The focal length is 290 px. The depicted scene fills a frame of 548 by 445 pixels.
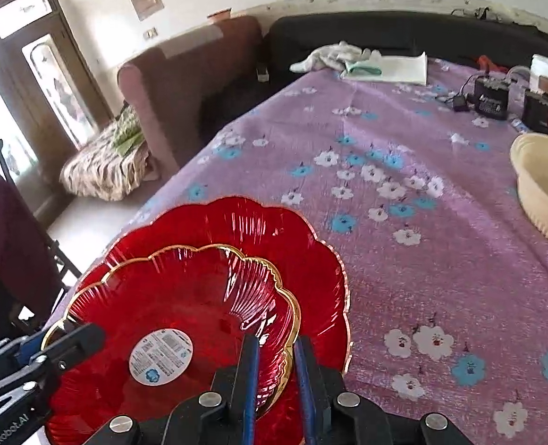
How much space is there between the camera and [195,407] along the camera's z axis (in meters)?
0.065

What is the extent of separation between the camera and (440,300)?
0.546ft

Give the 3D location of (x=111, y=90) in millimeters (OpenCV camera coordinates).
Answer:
(-1746, -1529, 2598)

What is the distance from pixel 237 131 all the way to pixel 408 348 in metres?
0.355

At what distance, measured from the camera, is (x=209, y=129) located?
54.56 inches

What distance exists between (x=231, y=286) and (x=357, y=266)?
91mm

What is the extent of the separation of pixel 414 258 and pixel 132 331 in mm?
209

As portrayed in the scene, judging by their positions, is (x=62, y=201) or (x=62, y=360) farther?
(x=62, y=201)

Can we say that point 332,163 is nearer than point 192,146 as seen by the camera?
Yes

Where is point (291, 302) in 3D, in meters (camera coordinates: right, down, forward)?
(0.010, 0.043, 0.151)

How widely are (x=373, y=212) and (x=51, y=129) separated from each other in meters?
3.215

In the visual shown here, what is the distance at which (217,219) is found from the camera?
0.214 metres

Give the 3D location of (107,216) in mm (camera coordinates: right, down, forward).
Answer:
(-1232, -82, 1908)

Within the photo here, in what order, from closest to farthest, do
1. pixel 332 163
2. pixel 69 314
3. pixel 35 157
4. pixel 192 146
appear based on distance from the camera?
pixel 69 314 → pixel 332 163 → pixel 192 146 → pixel 35 157

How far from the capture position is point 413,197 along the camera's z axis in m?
0.242

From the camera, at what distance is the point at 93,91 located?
2537 millimetres

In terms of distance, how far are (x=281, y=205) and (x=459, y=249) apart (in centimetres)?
16.3

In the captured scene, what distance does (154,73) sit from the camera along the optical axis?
43.03 inches

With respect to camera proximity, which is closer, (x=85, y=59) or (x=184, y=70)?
(x=184, y=70)

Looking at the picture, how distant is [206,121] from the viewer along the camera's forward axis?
137.2 centimetres

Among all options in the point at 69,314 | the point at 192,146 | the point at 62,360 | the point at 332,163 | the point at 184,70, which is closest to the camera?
the point at 62,360

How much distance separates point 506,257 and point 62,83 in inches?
138.30

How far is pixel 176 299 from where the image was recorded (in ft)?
0.608
